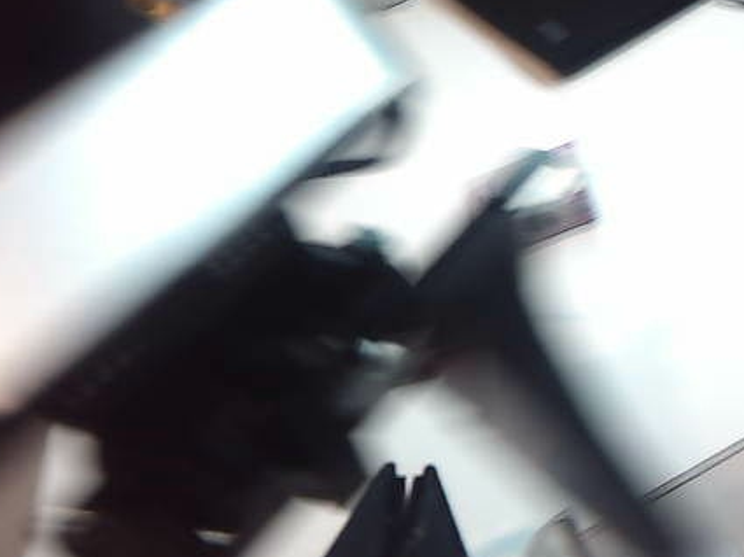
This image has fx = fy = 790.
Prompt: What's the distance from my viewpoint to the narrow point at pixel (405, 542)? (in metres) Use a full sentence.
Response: From where the picture was taken, the narrow point at pixel (405, 542) is about 0.089 m away.

